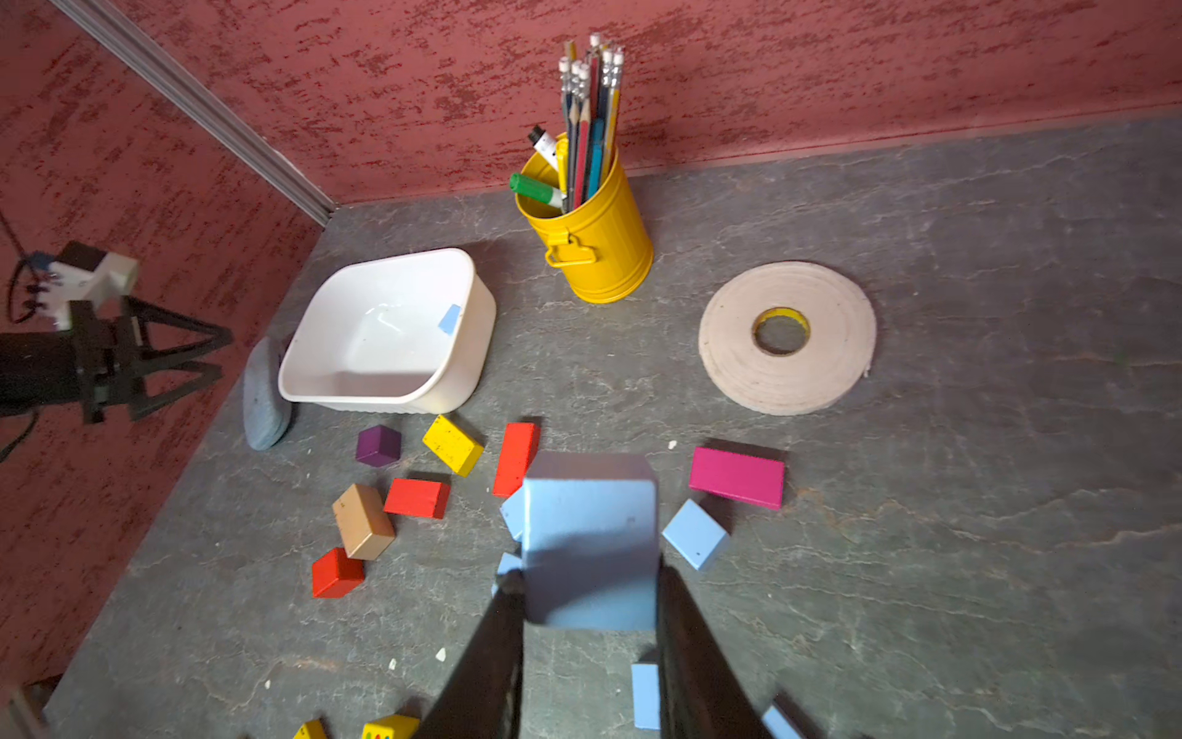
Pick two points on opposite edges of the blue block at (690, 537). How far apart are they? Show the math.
Physical span ≈ 2.9 cm
Opposite edges: (678, 550), (711, 517)
Span in the image = sqrt((711 - 678)^2 + (550 - 517)^2) = 47 px
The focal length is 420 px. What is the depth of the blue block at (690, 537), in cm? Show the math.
Depth = focal length * physical span / span in the image = 420 * 2.9 / 47 = 25.9 cm
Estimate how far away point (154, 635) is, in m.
0.460
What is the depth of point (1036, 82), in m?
0.317
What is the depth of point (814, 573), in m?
0.260
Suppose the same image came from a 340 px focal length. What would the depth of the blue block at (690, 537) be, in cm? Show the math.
Depth = focal length * physical span / span in the image = 340 * 2.9 / 47 = 21.0 cm
